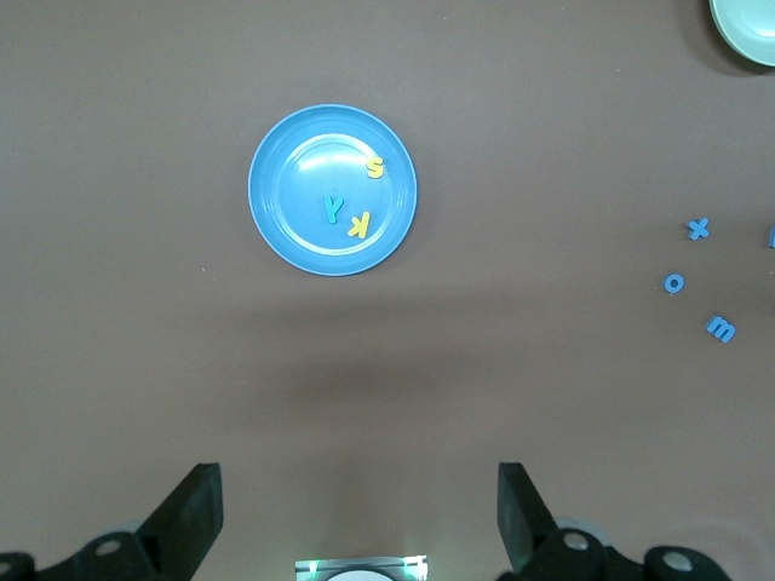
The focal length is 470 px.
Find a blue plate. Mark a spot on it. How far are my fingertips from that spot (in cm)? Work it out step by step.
Where the fingertips would meet: pixel (361, 473), depth ≈ 16.4 cm
Blue plate: pixel (292, 195), depth ≈ 56.6 cm
Ahead = object depth - fingertip depth = 56.6 - 16.4 = 40.2 cm
Right of the fingertips ≈ -10.9 cm
Down from the fingertips ≈ -18.3 cm
Total distance = √(ahead² + right² + down²) = √(40.2² + (-10.9)² + (-18.3)²) = 45.5 cm
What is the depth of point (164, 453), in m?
0.641
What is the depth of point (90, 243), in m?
0.577
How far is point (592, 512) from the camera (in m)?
0.686
